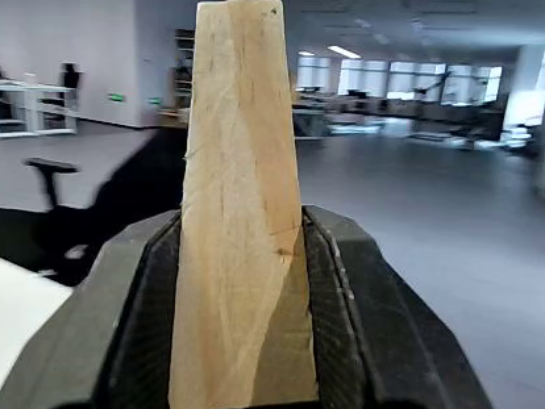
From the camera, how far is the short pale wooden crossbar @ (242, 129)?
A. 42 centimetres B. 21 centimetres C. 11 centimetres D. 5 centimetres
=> C
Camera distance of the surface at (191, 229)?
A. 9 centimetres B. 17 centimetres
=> A
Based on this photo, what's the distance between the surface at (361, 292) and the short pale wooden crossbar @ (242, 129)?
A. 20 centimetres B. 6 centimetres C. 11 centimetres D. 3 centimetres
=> B
